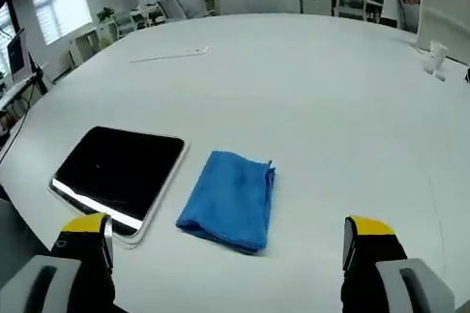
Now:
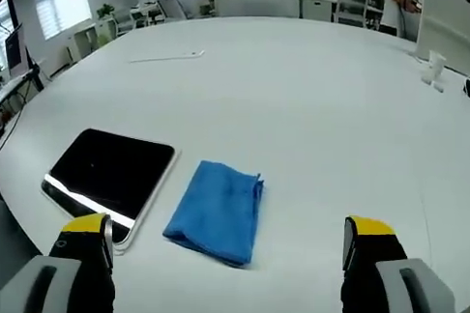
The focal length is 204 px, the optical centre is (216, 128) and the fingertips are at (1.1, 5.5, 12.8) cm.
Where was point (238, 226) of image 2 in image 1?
[251, 214]
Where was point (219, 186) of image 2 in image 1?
[230, 176]
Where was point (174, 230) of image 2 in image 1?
[188, 219]
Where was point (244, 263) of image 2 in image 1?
[258, 249]
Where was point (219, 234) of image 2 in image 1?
[232, 222]
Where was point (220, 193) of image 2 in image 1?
[232, 182]
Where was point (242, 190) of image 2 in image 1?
[254, 178]
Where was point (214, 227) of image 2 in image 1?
[227, 216]
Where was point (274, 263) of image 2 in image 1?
[287, 250]
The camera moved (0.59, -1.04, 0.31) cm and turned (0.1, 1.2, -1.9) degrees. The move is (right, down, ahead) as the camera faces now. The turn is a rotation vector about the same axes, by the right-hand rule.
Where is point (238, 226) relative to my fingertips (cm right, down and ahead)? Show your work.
Same point in image 1: (251, 214)
Lens distortion: too large to triangulate
Depth ≈ 16.9 cm
Right of the camera ≈ 2.0 cm
Down from the camera ≈ 9.0 cm
Offset = (right, down, depth) - fingertips = (2.0, 9.0, 16.9) - (1.1, 5.5, 12.8) = (0.9, 3.5, 4.1) cm
Would the fingertips close on that exact spot? no
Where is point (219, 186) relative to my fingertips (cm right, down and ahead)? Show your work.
Same point in image 1: (230, 176)
Lens distortion: small
Corrected for the turn = (230, 176) rotated by (-0.1, -1.2, 1.9) degrees = (224, 177)
Shift in y = 177 - 186 = -9 px, too small to triangulate
Depth ≈ 20.6 cm
Right of the camera ≈ 0.3 cm
Down from the camera ≈ 6.1 cm
Offset = (right, down, depth) - fingertips = (0.3, 6.1, 20.6) - (1.1, 5.5, 12.8) = (-0.8, 0.6, 7.8) cm
Would the fingertips close on that exact spot? no
